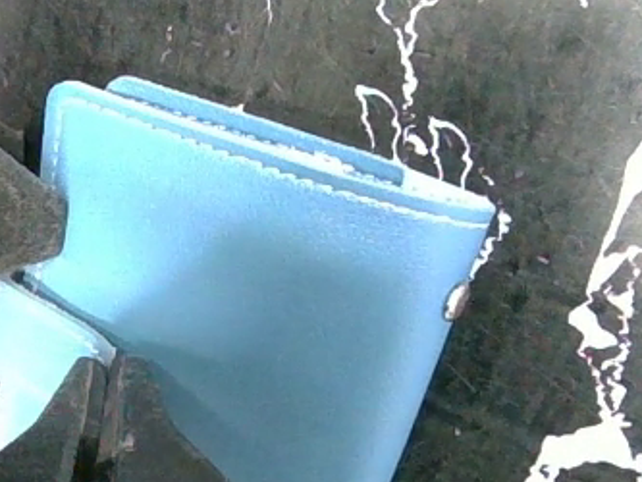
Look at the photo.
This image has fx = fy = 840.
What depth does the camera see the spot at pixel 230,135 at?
Roughly 0.139 m

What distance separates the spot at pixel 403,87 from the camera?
Roughly 0.142 m

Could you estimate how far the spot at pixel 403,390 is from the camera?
Roughly 0.141 m

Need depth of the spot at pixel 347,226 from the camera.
Roughly 0.133 m

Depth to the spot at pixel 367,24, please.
Roughly 0.141 m

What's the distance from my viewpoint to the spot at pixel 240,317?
Roughly 0.142 m

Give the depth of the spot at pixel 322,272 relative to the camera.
Roughly 0.136 m

